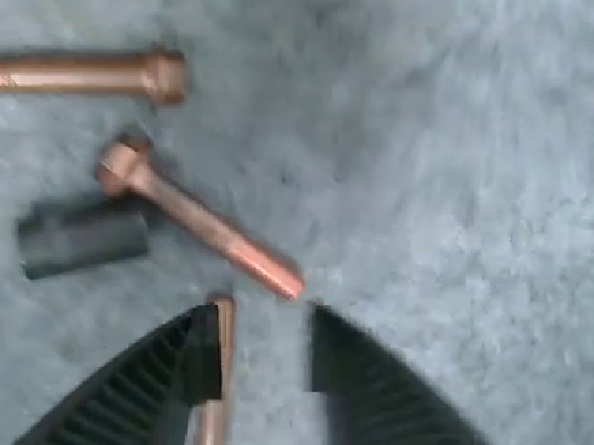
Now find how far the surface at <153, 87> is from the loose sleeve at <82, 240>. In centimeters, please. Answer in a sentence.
The straight-line distance between the loose sleeve at <82, 240> and the surface at <153, 87> is 4.6 centimetres.
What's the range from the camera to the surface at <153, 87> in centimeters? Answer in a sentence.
The range from the camera to the surface at <153, 87> is 16.7 centimetres.
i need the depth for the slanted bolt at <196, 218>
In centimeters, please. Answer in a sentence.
By my estimate, the slanted bolt at <196, 218> is 17.9 centimetres from the camera.
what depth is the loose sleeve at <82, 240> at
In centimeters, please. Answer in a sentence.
From where the picture was taken, the loose sleeve at <82, 240> is about 16.3 centimetres away.
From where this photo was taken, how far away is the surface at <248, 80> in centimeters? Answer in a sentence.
From where the picture was taken, the surface at <248, 80> is about 18.8 centimetres away.
